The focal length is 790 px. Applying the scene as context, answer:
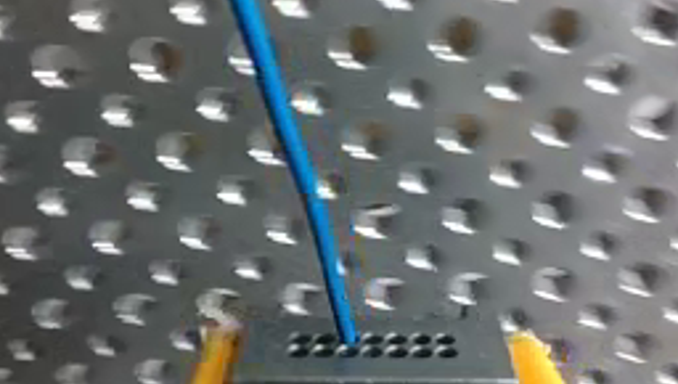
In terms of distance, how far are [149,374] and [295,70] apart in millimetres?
90

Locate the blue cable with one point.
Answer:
(282, 136)

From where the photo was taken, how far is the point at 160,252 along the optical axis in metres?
0.185

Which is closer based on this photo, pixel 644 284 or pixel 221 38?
pixel 221 38

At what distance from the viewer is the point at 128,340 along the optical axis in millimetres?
197

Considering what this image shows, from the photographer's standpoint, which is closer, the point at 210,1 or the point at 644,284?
the point at 210,1

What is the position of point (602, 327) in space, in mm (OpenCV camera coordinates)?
(64, 33, 191)

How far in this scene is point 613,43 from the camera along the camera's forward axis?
0.159m

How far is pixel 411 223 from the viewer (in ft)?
0.588

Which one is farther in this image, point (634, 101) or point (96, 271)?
point (96, 271)

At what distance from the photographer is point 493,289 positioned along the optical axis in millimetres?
187

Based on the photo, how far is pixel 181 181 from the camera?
17.6 centimetres

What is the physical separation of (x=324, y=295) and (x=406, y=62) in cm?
6.0

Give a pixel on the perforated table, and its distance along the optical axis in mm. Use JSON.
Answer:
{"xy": [660, 96], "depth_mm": 164}

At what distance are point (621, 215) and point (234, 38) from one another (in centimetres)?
9.2

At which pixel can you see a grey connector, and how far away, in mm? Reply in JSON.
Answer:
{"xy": [374, 361], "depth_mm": 115}

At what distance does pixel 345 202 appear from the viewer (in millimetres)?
177

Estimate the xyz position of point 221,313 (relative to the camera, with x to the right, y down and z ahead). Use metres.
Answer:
(-0.029, 0.030, 0.192)

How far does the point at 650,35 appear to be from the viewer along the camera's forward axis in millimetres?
158

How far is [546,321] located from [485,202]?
0.037 metres
